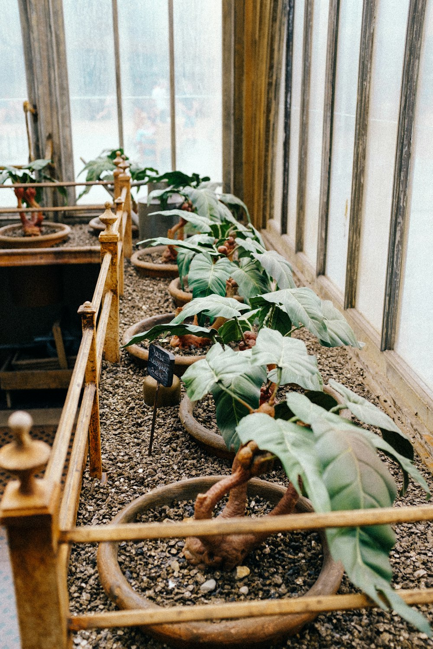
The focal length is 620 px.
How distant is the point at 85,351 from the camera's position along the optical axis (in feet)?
5.86

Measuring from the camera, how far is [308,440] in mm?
1269

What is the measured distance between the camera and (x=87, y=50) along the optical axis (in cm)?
522

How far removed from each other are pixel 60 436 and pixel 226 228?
77.8 inches

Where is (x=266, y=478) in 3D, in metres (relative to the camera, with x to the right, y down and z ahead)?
(0.16, 0.50, 2.03)

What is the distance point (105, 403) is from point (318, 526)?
163 cm

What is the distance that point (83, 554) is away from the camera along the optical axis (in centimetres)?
171

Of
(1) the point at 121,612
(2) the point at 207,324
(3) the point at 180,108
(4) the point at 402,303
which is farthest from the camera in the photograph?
(3) the point at 180,108

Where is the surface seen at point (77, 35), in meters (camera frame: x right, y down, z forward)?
(-1.16, -2.41, 5.18)

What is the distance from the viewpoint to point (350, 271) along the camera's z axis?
298 cm

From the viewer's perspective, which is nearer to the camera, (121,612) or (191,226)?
(121,612)

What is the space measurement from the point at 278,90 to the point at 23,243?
2.25m

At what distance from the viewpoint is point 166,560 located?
164cm

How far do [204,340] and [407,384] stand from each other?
0.90 metres

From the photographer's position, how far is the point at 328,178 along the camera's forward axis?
3398mm

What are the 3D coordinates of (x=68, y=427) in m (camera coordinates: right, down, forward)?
(-0.32, 0.22, 1.34)

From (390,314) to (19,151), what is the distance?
4.16m

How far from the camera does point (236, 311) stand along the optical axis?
1910 mm

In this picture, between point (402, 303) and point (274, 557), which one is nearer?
point (274, 557)

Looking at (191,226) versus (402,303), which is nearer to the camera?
(402,303)

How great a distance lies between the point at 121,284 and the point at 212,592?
2.51m

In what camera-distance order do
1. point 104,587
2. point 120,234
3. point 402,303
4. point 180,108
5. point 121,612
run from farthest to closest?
point 180,108 → point 120,234 → point 402,303 → point 104,587 → point 121,612

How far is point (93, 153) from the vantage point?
5.51 m
